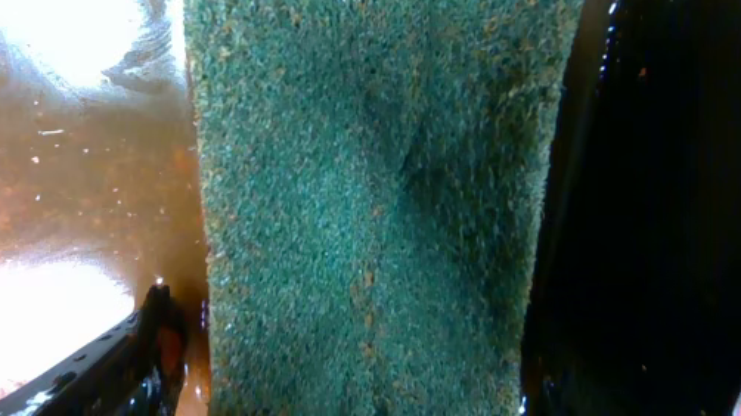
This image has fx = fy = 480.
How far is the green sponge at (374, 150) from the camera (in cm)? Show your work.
Actual span ≈ 7.0 cm
Edges: (200, 150), (549, 150)
Span in pixels = 549 − 200 = 349 px
Distance = focal length × actual span ÷ span in pixels = 480 × 7.0 ÷ 349 = 9.6 cm
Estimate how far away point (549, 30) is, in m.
0.094
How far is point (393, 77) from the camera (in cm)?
9.2
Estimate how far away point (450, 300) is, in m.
0.102
